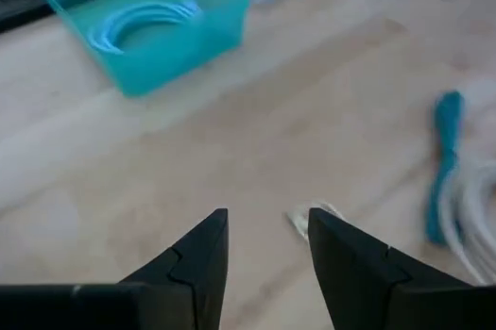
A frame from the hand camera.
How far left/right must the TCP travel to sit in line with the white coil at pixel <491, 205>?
right by 8.0 in
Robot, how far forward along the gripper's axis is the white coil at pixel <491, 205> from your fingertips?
5.2 in
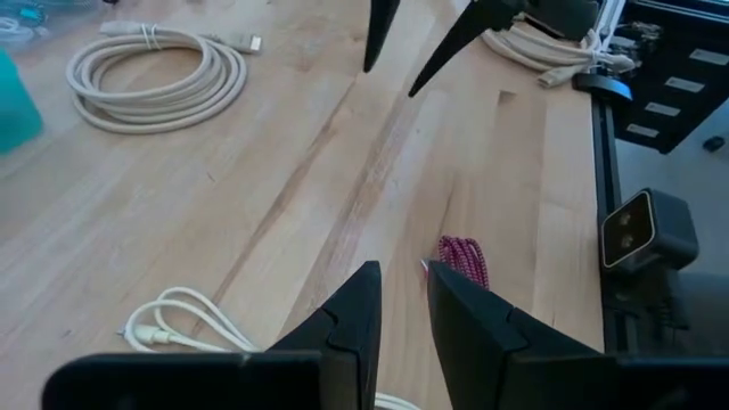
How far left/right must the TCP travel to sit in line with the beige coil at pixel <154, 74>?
left by 8.4 in
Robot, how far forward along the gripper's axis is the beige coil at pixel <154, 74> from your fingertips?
10.8 in
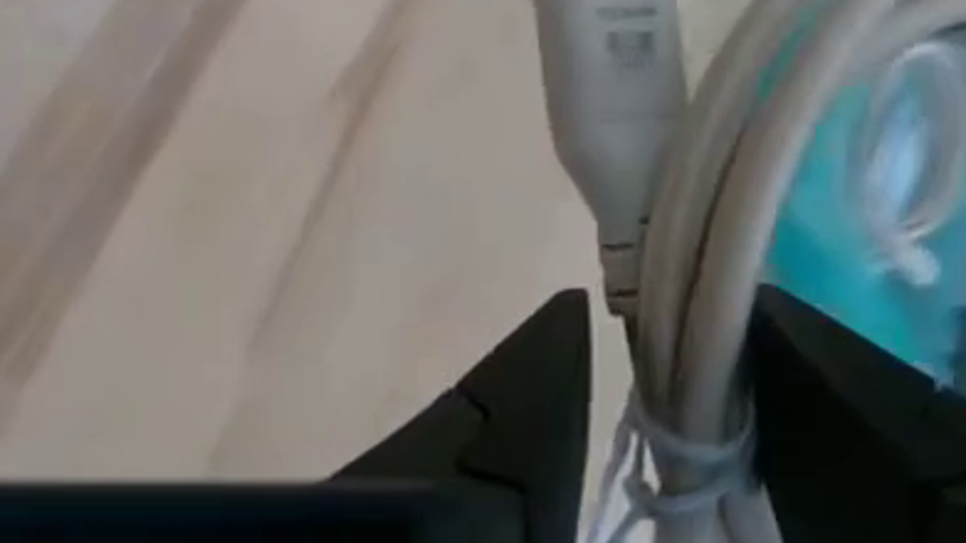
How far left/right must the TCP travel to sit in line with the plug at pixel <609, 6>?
left by 0.3 in
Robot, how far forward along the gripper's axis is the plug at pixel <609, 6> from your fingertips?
0.3 in
